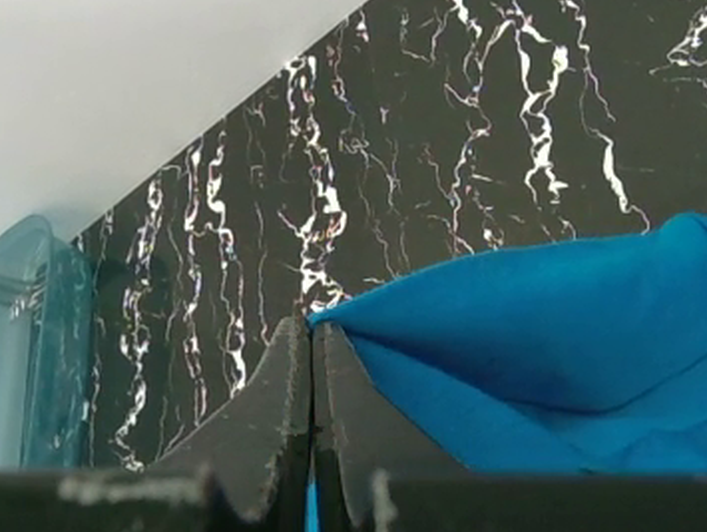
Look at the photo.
For this image, determine the depth of the spot at pixel x=492, y=194. Report lengths in millimetres.
546
Tell me the distance between the camera and the spot at pixel x=459, y=90. Report lengths in millimetres.
596
What depth would a depth sensor at the camera report for the spot at pixel x=445, y=16, in millimetres?
629
Range to the spot at pixel x=299, y=168, in millimetres?
701
What's the camera's distance to the spot at pixel x=166, y=88, in millimetres?
769
Estimate depth: the spot at pixel x=216, y=176. Report lengths in millimetres.
793
how far the spot at pixel x=445, y=16 from the spot at pixel x=459, y=90
Report lengths in millimetres.
76
